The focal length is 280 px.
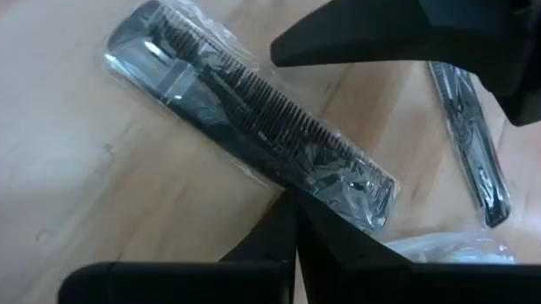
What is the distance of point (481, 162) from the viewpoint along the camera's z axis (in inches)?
6.32

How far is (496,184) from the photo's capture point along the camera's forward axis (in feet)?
0.541

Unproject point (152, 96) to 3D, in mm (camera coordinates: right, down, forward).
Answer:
(-37, -17, 88)

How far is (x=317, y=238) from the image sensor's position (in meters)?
0.072

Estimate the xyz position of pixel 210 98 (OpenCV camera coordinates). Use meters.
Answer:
(-0.020, -0.018, 0.095)

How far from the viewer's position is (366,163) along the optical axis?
0.396 feet

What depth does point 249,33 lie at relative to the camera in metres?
0.105

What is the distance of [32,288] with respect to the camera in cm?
7.2

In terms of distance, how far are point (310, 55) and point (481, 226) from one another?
5.46 inches

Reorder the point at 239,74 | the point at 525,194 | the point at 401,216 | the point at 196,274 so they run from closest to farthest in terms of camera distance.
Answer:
the point at 196,274
the point at 239,74
the point at 401,216
the point at 525,194

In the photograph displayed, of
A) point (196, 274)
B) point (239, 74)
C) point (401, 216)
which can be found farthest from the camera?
point (401, 216)

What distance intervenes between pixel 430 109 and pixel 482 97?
2.04 inches

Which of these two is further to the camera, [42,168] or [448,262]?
[448,262]

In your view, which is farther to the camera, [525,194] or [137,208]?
[525,194]

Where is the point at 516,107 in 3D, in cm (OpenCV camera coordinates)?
(9.3, -1.7, 10.5)

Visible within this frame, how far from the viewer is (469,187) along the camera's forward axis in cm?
15.3

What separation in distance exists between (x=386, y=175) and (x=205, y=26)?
0.312 feet

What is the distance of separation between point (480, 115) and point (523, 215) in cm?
7.3

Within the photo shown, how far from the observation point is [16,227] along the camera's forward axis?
2.81 inches

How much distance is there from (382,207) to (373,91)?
5.2cm

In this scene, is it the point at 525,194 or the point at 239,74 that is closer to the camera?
the point at 239,74

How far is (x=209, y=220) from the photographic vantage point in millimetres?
92
